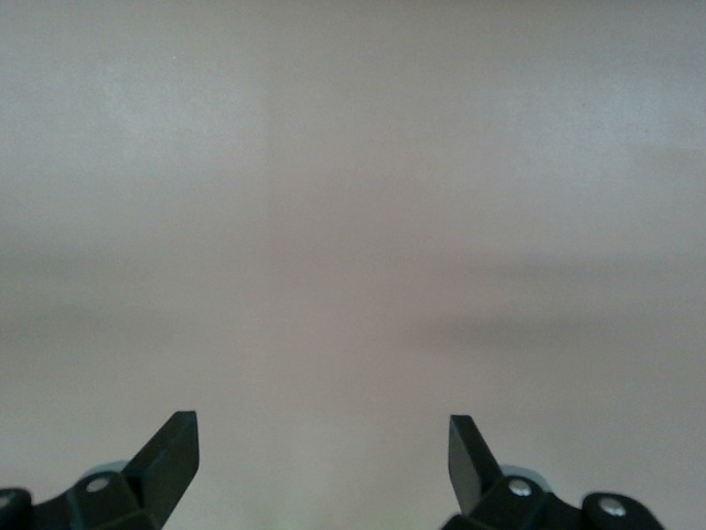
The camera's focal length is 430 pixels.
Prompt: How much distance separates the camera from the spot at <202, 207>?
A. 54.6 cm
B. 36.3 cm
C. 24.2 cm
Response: A

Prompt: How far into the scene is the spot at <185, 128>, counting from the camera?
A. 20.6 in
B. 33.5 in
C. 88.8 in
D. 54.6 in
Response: A

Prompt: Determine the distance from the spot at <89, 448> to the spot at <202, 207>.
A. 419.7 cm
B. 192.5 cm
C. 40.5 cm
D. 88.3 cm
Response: C

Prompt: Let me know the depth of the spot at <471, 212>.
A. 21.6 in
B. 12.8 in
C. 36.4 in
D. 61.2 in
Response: A

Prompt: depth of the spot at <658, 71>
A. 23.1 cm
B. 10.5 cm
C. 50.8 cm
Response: C

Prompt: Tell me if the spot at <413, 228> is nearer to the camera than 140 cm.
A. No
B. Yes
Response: B

